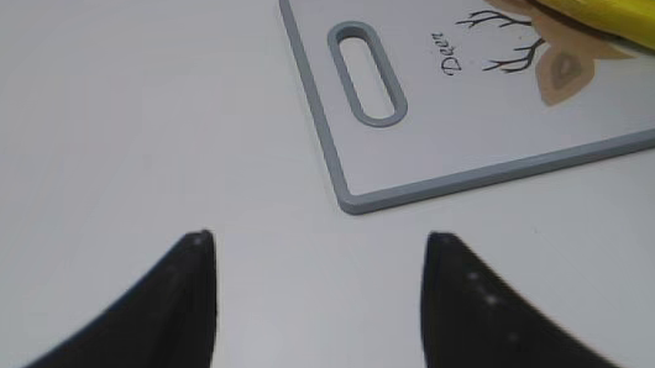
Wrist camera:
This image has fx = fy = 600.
- the board at <316, 85> depth along approach from fingertips (meters): 0.325
